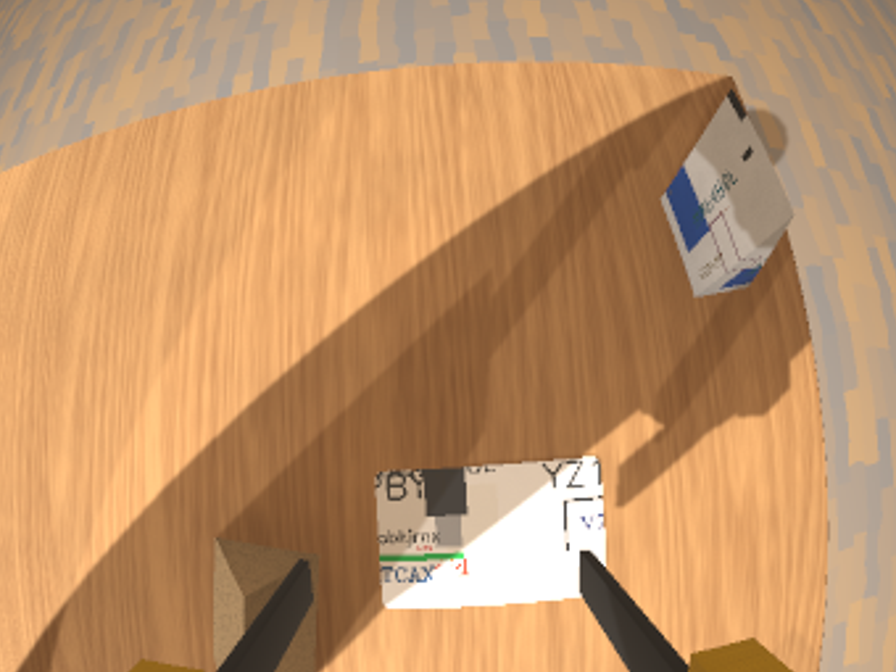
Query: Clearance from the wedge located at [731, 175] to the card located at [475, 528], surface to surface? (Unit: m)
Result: 0.081
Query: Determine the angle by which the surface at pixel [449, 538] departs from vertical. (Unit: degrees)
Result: 90
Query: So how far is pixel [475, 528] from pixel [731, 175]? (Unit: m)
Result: 0.157
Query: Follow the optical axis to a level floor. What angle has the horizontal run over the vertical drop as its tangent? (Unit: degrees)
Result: 15
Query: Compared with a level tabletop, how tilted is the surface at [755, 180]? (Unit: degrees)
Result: 90
